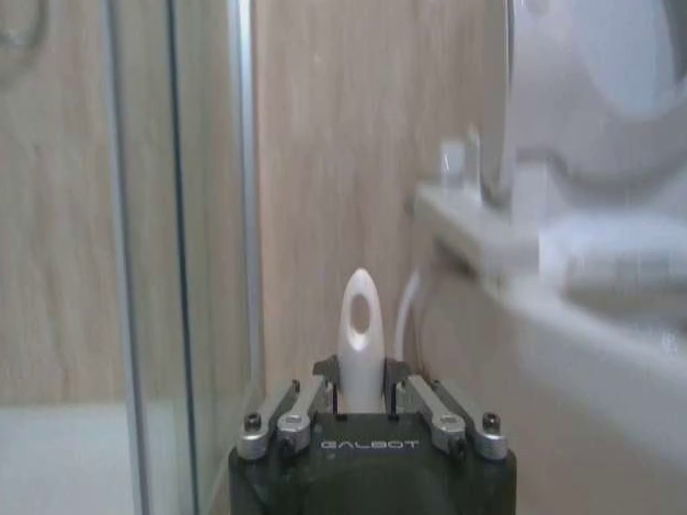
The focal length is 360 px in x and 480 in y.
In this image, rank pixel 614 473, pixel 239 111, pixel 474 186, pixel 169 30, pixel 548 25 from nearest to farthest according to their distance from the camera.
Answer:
pixel 614 473
pixel 169 30
pixel 548 25
pixel 474 186
pixel 239 111

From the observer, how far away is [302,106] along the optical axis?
81.0 cm

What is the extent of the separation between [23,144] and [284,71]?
0.589 meters

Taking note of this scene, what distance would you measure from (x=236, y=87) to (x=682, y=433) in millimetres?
793

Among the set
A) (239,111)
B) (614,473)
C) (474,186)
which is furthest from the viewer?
(239,111)

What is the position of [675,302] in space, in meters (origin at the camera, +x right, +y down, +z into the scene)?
(0.477, 0.049, 0.502)

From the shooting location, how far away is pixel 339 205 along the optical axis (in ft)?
2.680

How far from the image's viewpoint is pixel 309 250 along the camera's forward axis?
818mm

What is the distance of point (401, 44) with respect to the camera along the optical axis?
813mm

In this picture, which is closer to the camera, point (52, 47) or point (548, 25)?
point (548, 25)

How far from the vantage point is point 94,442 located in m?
0.736

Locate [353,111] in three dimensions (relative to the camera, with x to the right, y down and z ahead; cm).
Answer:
(2.0, -25.0, 81.3)

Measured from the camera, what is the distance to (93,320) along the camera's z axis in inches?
32.62

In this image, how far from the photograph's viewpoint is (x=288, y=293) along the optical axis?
815 mm

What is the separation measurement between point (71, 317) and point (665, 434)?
104.7 cm

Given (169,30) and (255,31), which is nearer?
(169,30)

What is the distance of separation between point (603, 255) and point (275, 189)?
24.53 inches

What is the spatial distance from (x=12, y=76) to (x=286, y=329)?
0.726 meters

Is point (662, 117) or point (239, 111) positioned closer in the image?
point (662, 117)

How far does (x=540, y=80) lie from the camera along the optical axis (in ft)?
1.604

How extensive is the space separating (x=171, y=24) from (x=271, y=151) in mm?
400

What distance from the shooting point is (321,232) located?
81.7 centimetres

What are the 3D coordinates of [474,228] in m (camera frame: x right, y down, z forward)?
(0.142, -0.024, 0.385)
